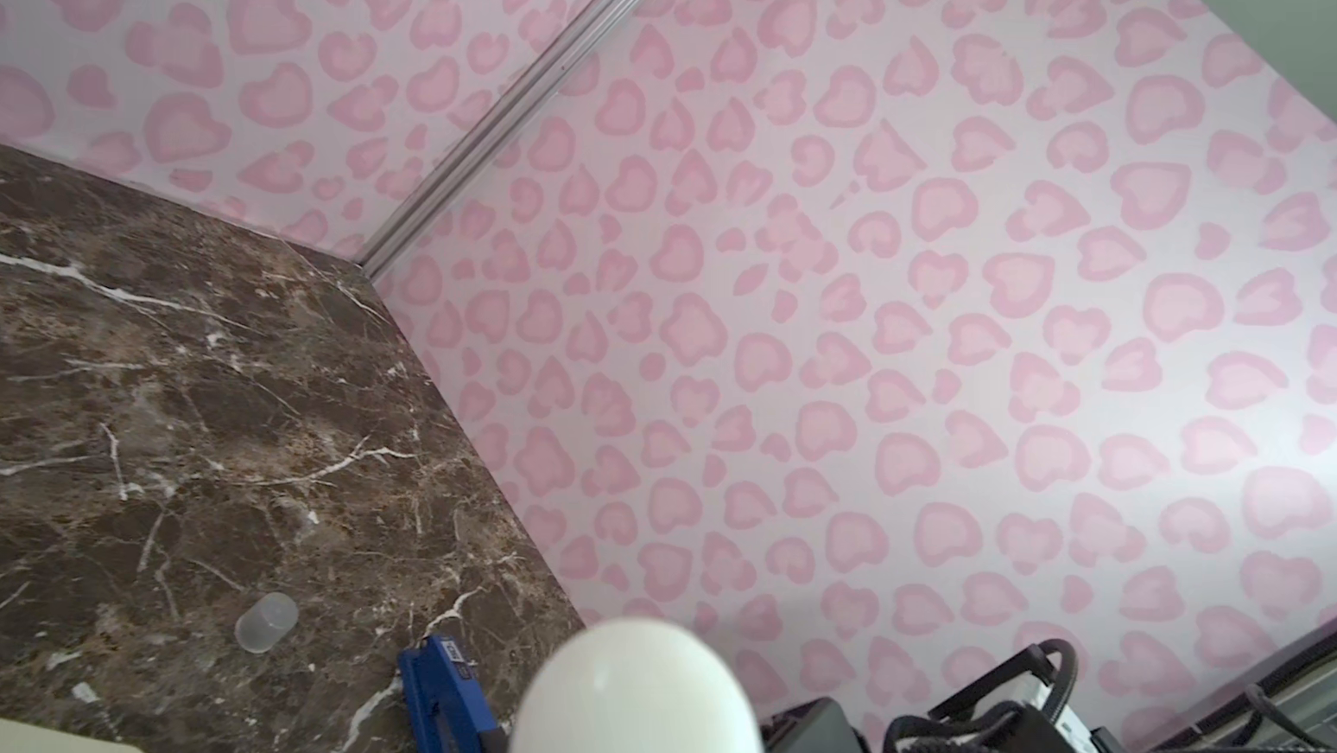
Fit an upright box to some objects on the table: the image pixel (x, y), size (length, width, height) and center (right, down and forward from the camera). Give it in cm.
clear plastic cup: [275, 615]; [2.2, 1.8, 2.5]; [-25.2, 14.5, 34.1] cm

